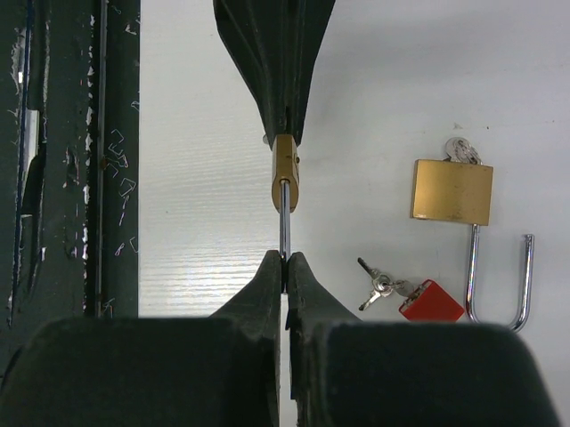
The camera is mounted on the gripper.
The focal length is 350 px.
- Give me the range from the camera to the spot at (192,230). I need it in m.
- approx. 0.28 m
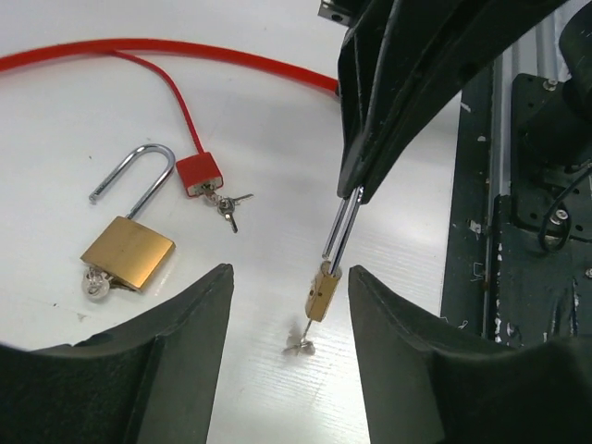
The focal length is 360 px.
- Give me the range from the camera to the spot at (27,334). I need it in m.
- approx. 0.26 m
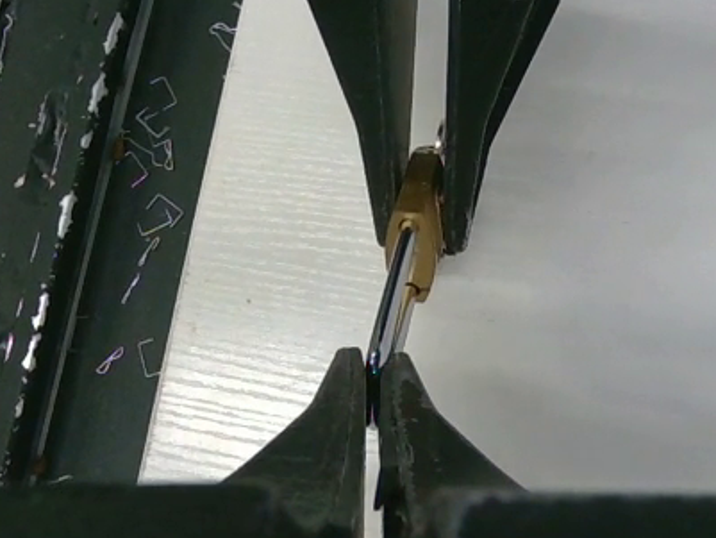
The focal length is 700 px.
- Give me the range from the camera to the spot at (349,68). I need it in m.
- approx. 0.15 m
